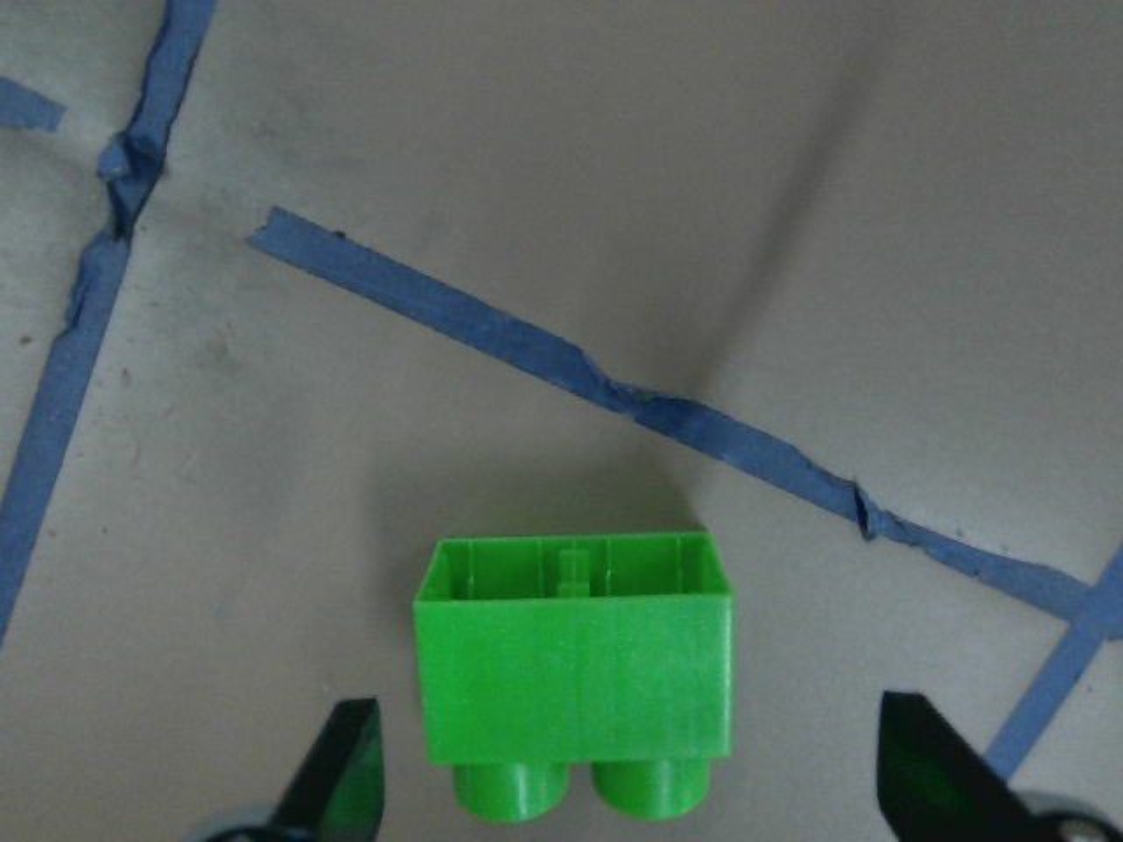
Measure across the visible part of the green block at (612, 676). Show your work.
Actual size ≈ 6.1 cm
Edge pixels: (422, 679), (731, 675)
Size in the image = √((731 - 422)² + (679 - 675)²) = 309 px
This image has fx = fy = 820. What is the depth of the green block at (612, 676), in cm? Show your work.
Depth = focal length × actual size / size in the image = 820 × 6.1 / 309 = 16.2 cm
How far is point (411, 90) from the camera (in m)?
0.168
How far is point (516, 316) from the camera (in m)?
0.178
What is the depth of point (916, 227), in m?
0.172
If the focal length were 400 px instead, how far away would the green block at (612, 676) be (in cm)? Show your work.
Depth = focal length × actual size / size in the image = 400 × 6.1 / 309 = 7.9 cm
